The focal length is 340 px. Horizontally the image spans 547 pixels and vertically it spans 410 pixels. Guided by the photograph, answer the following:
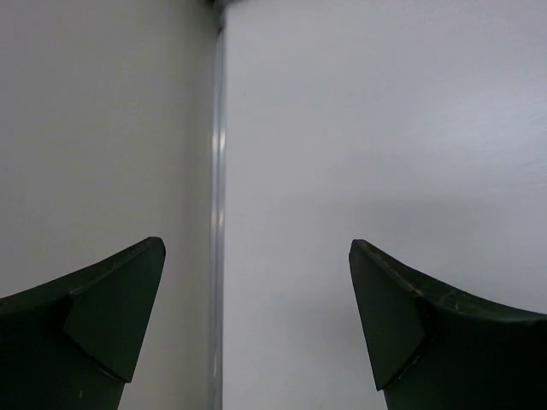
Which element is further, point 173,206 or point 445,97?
point 173,206

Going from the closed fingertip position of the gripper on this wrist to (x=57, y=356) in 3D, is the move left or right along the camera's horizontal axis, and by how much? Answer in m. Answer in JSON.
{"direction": "left", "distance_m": 0.043}

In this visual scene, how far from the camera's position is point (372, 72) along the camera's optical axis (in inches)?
14.57

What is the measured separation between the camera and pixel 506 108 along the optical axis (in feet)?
0.99

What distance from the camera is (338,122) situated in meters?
0.39

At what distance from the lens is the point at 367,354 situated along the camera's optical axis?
0.37m

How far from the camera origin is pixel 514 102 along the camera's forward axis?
30.0 cm

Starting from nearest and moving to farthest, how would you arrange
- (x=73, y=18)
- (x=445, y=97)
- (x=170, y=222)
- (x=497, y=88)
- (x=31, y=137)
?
(x=497, y=88) < (x=445, y=97) < (x=31, y=137) < (x=73, y=18) < (x=170, y=222)

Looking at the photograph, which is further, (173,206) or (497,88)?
(173,206)

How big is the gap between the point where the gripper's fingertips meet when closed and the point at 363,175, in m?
0.26

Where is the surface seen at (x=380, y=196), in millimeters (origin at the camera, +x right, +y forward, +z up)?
(124, 366, 13)

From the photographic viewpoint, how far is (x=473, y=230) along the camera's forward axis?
31.6cm

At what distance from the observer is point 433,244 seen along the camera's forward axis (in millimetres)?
335

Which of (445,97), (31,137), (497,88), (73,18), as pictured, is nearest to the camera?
(497,88)

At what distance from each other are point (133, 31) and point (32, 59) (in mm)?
149

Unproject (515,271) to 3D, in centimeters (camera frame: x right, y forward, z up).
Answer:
(22.3, 29.8, -5.7)

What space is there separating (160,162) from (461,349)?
483mm

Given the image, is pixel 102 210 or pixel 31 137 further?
pixel 102 210

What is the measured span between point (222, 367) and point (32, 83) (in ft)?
1.44

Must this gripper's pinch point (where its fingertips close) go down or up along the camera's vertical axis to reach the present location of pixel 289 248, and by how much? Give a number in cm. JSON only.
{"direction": "down", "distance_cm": 3.5}

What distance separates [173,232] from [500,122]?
1.404 ft

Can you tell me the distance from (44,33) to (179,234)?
30.0 centimetres

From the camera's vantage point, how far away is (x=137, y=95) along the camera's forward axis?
46.4 centimetres

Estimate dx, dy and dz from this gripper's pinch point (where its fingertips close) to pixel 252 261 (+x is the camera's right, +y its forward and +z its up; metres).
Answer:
(-0.014, 0.308, -0.056)

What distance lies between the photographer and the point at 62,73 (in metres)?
0.39

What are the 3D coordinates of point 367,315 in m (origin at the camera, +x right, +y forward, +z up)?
(0.037, 0.122, -0.039)

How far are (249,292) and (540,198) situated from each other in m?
0.34
